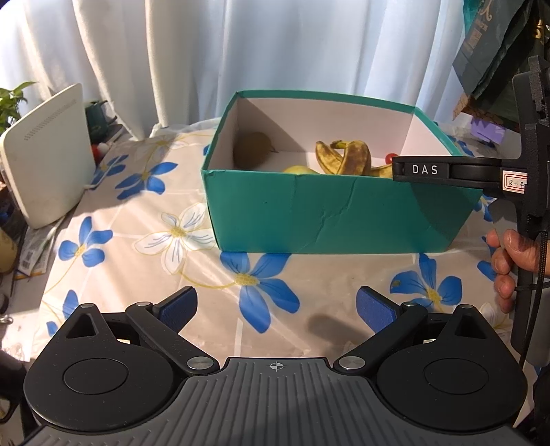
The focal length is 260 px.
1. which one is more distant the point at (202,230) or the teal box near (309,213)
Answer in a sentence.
I'd go with the point at (202,230).
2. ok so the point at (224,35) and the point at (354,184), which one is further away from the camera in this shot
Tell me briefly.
Looks like the point at (224,35).
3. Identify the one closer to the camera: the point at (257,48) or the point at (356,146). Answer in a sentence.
The nearer one is the point at (356,146).
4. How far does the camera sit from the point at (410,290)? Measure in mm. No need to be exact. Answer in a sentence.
I'd estimate 249 mm.
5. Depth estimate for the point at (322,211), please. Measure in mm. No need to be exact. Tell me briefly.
Approximately 228 mm.
